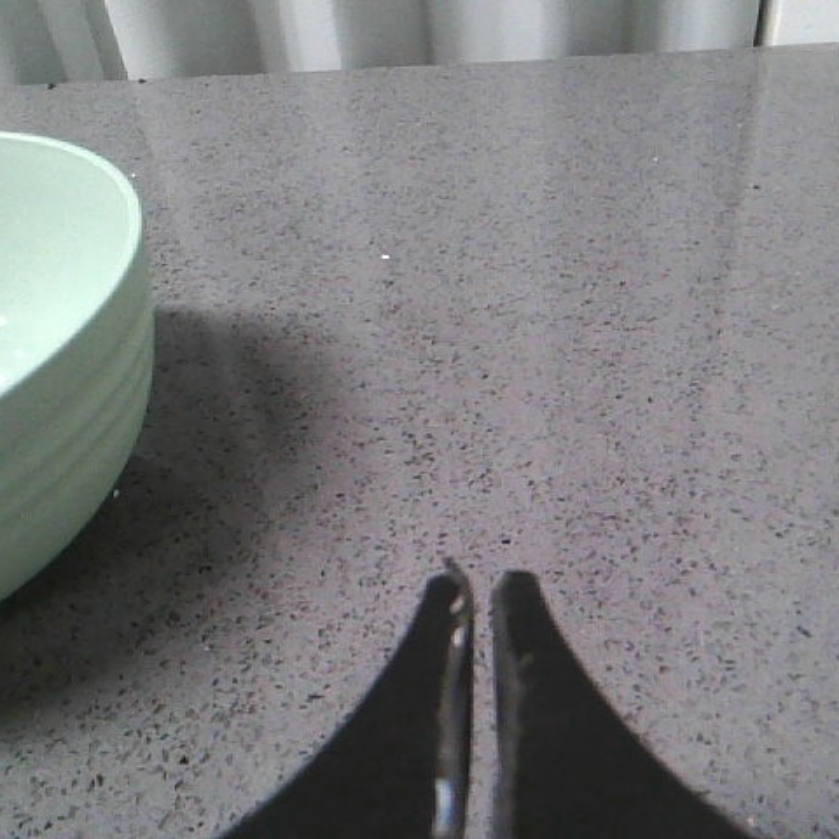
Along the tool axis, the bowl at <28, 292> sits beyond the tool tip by 0.210 m.
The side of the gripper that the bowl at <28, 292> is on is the left.
